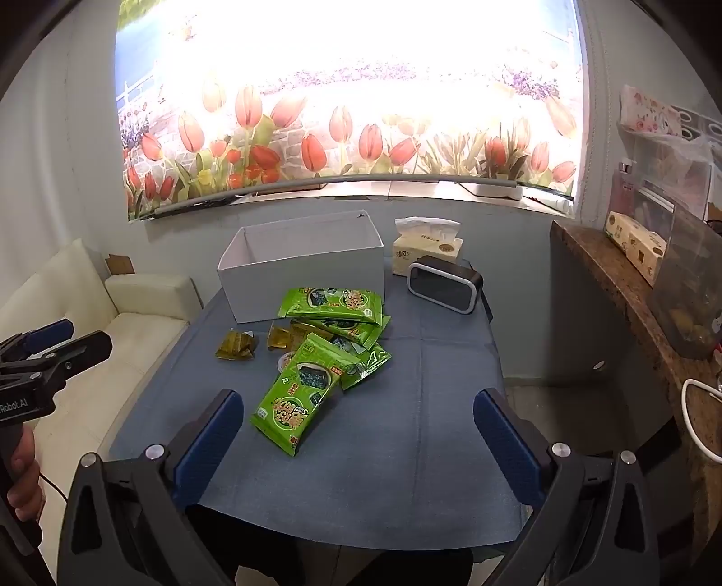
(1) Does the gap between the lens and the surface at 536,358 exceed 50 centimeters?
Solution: Yes
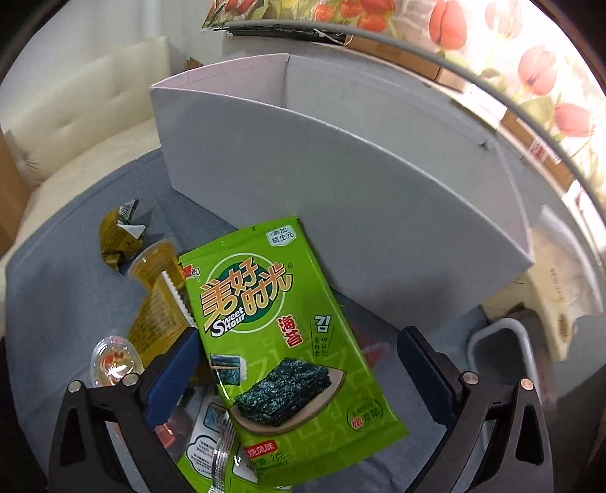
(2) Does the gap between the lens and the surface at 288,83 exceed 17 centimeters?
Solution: Yes
